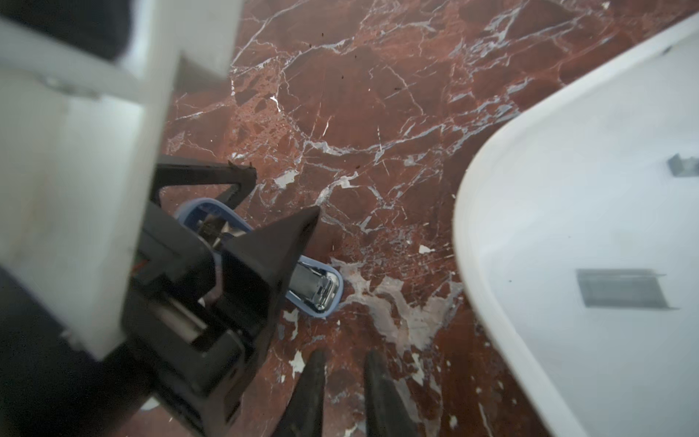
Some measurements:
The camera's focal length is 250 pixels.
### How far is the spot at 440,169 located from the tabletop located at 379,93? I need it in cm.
8.7

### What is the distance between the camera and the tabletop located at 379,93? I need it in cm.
20.7

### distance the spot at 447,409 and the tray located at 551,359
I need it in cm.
4.8

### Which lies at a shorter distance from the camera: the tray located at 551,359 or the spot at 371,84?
tray located at 551,359

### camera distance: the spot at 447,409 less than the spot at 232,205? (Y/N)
Y

